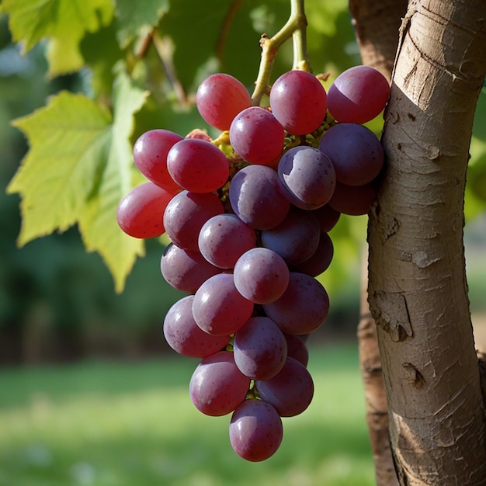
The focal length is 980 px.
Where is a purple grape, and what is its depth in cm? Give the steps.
Position in the image: (189, 332)
Edges: (168, 310), (211, 354)
Size in the image = √((211 - 168)² + (354 - 310)²) = 62 px
Real size ≈ 2.4 cm
Depth = focal length × real size / size in the image = 980 × 2.4 / 62 = 37.9 cm
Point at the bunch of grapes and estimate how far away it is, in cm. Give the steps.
Position in the image: (257, 234)
Edges: (235, 451), (288, 72)
Size in the image = √((288 - 235)² + (451 - 72)²) = 383 px
Real size ≈ 14.9 cm
Depth = focal length × real size / size in the image = 980 × 14.9 / 383 = 38.1 cm
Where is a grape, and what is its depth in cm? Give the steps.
Position in the image: (300, 305)
Edges: (279, 326), (321, 284)
Size in the image = √((321 - 279)² + (326 - 284)²) = 59 px
Real size ≈ 2.3 cm
Depth = focal length × real size / size in the image = 980 × 2.3 / 59 = 38.2 cm
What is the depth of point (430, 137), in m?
0.370
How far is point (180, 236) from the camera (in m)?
0.384
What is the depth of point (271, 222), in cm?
37.6
